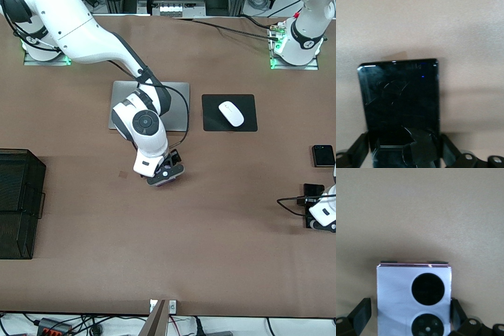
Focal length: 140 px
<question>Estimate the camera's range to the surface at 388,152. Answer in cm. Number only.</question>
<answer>13.3</answer>
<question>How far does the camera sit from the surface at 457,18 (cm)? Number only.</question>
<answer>11.0</answer>
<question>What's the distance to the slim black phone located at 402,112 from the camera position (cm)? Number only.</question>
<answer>12.3</answer>
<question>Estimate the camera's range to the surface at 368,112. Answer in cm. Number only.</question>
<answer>12.4</answer>
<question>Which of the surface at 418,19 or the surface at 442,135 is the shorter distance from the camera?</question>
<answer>surface at 418,19</answer>
